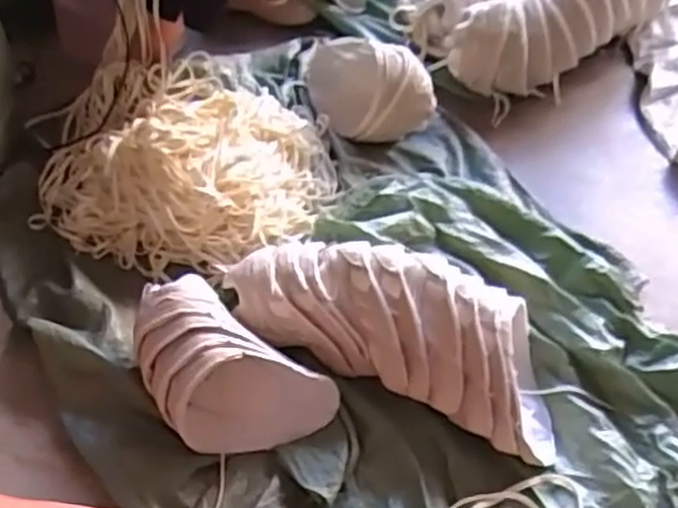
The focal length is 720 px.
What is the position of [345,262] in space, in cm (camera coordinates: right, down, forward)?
(0.3, 1.6, 96.9)

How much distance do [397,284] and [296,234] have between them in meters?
0.26

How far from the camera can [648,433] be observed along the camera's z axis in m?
0.97

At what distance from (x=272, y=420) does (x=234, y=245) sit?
0.30 m

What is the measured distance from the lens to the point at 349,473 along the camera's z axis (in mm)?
897

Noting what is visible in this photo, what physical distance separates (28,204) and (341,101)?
2.069 ft

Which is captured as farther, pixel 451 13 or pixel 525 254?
pixel 451 13

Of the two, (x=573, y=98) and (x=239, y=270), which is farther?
(x=573, y=98)

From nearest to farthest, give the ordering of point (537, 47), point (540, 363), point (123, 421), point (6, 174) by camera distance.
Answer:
point (123, 421)
point (540, 363)
point (6, 174)
point (537, 47)

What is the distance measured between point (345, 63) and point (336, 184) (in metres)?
0.25

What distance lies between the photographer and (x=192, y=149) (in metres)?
1.10

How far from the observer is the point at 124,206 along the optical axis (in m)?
1.07

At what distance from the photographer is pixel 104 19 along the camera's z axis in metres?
1.31

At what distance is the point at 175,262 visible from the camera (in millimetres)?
1102

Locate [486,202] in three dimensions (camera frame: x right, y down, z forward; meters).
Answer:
(0.218, -0.069, 1.186)

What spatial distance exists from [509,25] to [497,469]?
0.76 metres

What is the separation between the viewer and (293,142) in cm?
124.5

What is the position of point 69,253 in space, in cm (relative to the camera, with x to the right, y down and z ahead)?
(-42.6, -0.1, 110.1)

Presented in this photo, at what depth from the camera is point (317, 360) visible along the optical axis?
1004 millimetres

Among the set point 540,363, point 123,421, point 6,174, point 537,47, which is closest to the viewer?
point 123,421

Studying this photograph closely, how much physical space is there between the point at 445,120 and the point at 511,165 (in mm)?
143

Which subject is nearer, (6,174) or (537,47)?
(6,174)

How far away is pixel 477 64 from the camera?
137.8 centimetres
